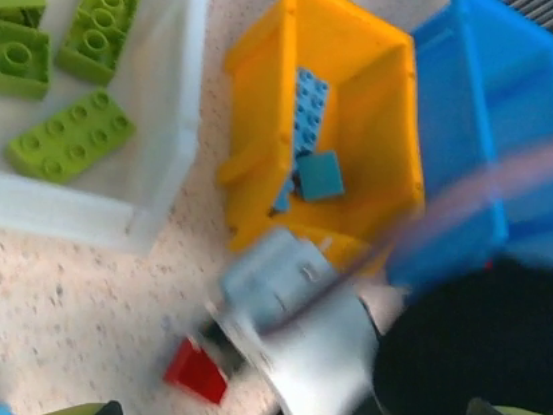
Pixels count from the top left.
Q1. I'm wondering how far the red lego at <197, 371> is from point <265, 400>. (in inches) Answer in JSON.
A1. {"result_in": 2.7}

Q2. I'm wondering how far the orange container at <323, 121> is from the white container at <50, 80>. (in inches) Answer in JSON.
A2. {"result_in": 8.3}

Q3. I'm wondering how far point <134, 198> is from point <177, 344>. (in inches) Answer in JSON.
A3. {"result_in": 3.6}

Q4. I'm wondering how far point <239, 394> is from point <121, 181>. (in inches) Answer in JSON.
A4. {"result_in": 5.9}

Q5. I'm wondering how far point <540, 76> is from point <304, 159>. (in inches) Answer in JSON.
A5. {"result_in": 10.0}

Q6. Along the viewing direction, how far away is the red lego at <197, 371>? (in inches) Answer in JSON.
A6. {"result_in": 11.3}

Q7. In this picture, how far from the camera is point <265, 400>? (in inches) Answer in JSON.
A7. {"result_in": 13.0}

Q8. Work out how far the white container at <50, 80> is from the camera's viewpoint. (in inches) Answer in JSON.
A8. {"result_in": 11.2}

